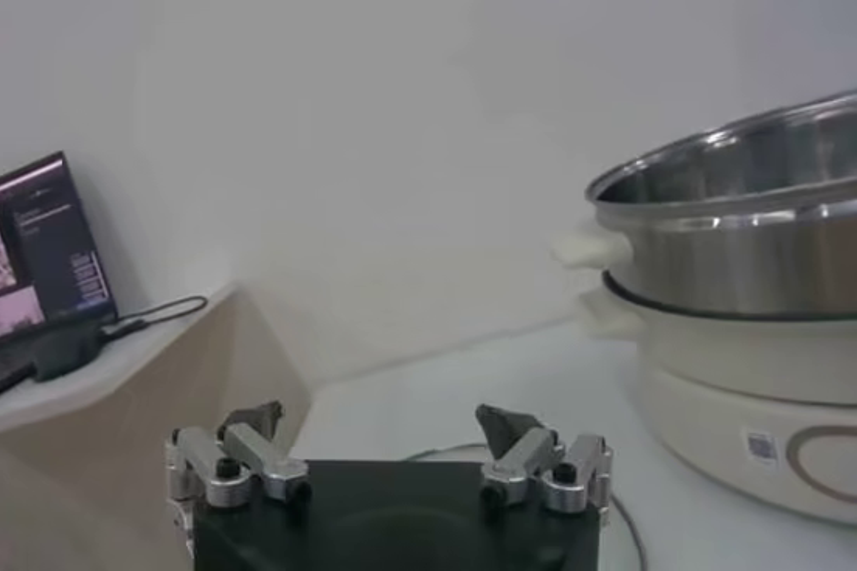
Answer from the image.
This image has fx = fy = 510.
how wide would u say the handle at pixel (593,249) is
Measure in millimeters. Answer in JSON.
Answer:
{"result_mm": 55}
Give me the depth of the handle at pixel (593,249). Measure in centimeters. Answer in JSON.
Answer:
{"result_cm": 36}
